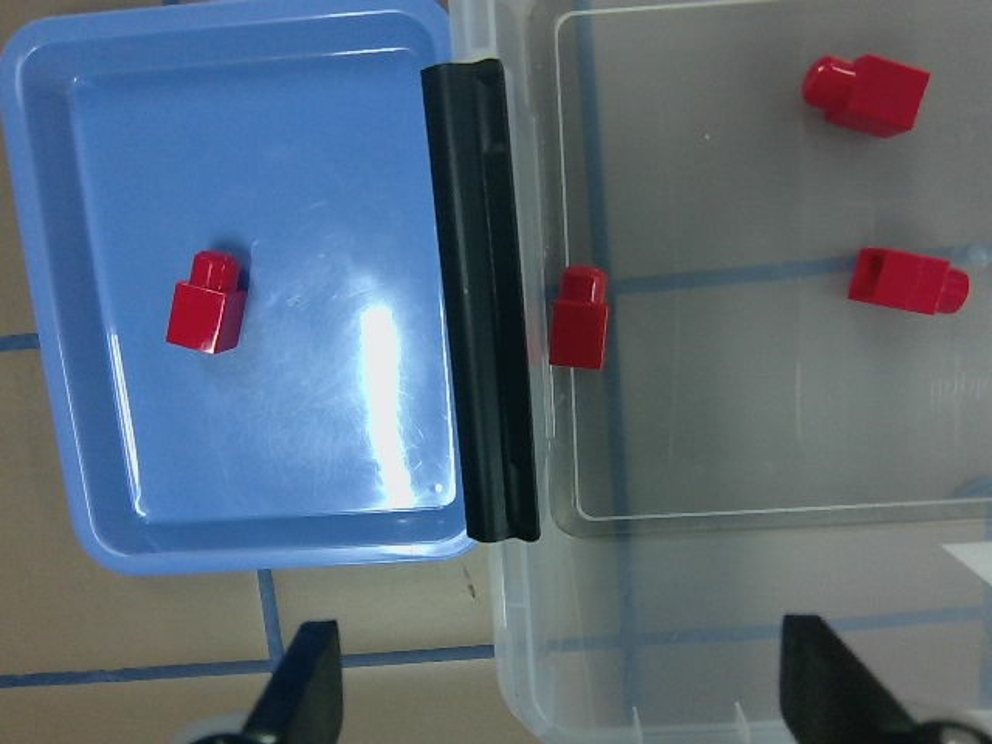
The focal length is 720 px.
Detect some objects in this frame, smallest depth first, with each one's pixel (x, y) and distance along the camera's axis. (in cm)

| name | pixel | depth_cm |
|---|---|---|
| black plastic strip | [475, 203] | 25.6 |
| red toy block | [873, 95] | 38.2 |
| red toy block | [888, 278] | 39.6 |
| red toy block | [582, 310] | 40.3 |
| red toy block | [206, 312] | 41.5 |
| blue plastic tray | [287, 137] | 42.8 |
| clear plastic bin | [737, 444] | 45.1 |

